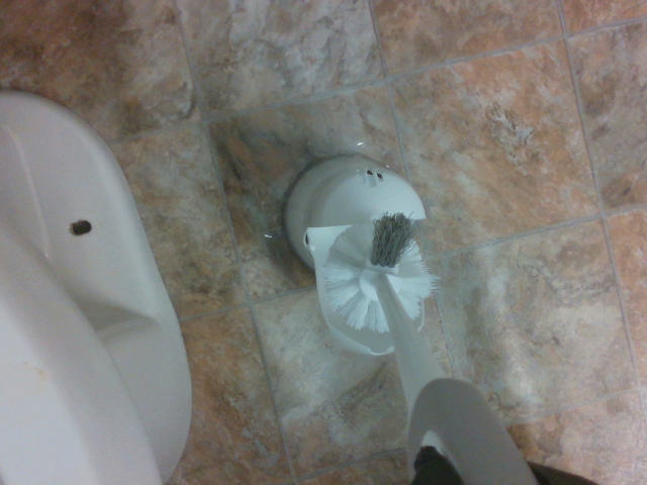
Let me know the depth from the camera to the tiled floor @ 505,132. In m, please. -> Roughly 0.667 m.
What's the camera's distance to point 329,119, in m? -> Roughly 0.655 m.
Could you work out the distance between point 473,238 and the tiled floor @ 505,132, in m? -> Roughly 0.120 m.
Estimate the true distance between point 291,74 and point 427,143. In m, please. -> Roughly 0.162 m.
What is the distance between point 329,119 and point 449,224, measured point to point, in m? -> Roughly 0.173 m.
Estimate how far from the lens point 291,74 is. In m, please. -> Roughly 0.651 m.
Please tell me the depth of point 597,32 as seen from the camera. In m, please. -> Roughly 0.674 m.
